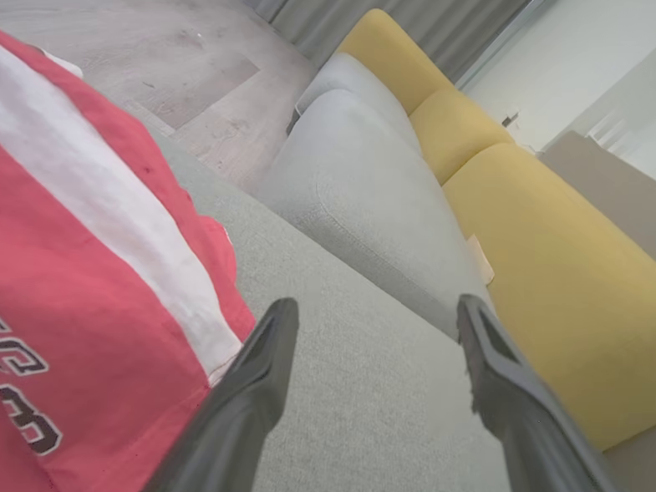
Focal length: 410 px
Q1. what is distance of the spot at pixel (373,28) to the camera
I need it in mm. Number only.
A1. 2671

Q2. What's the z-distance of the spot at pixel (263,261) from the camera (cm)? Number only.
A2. 36.0

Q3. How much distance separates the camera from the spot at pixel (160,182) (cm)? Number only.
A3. 20.0

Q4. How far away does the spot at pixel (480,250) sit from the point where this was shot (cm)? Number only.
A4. 119.9

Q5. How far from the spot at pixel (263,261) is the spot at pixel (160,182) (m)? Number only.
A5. 0.167

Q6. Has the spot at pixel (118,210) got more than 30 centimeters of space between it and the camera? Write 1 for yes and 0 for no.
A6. 0

